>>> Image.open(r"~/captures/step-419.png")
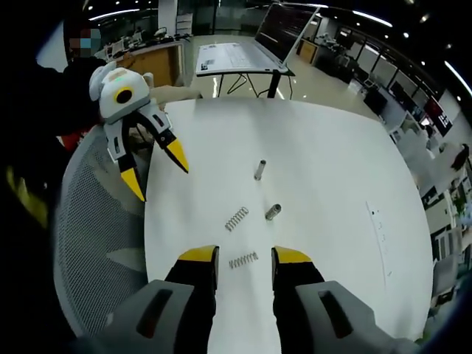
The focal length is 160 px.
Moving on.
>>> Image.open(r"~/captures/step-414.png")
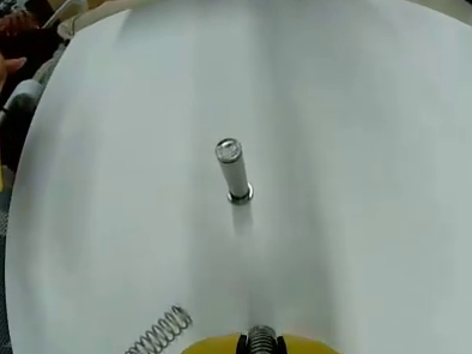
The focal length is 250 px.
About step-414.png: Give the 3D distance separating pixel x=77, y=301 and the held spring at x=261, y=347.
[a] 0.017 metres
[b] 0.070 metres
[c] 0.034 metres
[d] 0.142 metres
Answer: [d] 0.142 metres
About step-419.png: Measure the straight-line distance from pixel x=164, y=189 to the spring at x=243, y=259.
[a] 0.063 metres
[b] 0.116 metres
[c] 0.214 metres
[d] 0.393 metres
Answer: [c] 0.214 metres
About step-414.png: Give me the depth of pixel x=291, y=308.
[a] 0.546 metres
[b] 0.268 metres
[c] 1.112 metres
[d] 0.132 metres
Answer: [d] 0.132 metres
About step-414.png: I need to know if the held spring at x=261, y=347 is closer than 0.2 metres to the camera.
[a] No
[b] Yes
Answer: [b] Yes
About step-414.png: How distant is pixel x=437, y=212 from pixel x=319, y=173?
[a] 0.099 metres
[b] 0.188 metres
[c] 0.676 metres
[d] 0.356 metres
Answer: [a] 0.099 metres
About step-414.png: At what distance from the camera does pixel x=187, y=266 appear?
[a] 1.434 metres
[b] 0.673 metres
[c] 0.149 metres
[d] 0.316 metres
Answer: [c] 0.149 metres
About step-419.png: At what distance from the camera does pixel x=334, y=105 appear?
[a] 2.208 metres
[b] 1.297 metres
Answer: [a] 2.208 metres
